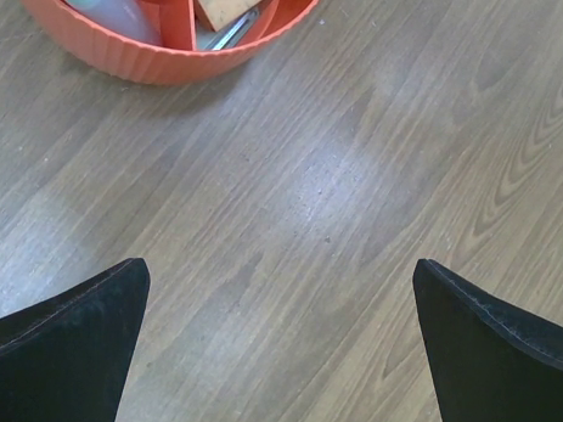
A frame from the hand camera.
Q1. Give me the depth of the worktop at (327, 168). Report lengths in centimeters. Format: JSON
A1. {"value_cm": 31.3}

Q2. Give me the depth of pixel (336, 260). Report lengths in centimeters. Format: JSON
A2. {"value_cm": 32.0}

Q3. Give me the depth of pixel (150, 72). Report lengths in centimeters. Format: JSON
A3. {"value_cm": 20.8}

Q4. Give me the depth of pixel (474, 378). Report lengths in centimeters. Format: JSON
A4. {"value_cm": 9.8}

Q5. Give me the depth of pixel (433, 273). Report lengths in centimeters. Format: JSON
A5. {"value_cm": 13.0}

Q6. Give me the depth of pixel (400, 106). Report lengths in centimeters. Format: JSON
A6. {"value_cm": 32.8}

